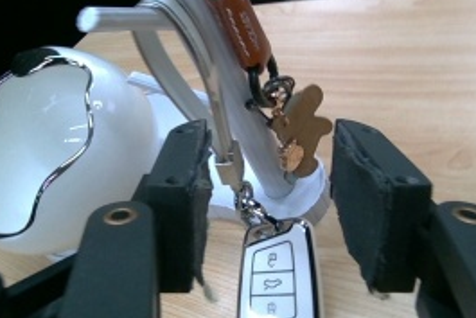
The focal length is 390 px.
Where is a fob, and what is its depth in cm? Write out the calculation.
Position in the image: (279, 291)
Edges: (241, 282), (318, 282)
Apparent span = 318 − 241 = 77 px
True span ≈ 3.7 cm
Depth = focal length × true span / apparent span = 390 × 3.7 / 77 = 18.7 cm
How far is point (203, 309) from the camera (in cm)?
21.4
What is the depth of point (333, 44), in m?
0.34
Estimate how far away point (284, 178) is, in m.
0.22
